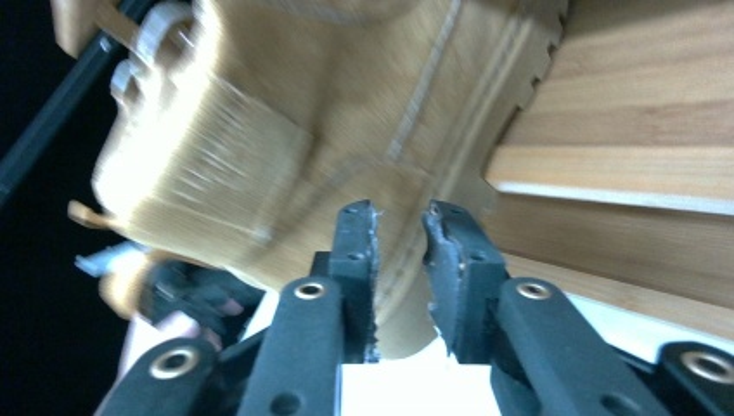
Relative to the camera, the spot at pixel 148,278 sits at a depth of 382 mm.
The distance between the lens and the spot at pixel 525,245 is 347 mm.
Relative to the camera, the spot at pixel 471,186 sits at a depth of 172 mm.
In this photo, of the spot at pixel 267,267 and the spot at pixel 165,61, the more distant one is the spot at pixel 165,61.
The spot at pixel 142,42 appears at a camera distance of 175 mm.
The distance between the lens and the spot at pixel 605,63 is 167 mm.
The estimated distance from the spot at pixel 605,63 to the spot at pixel 525,245 is 210 mm.
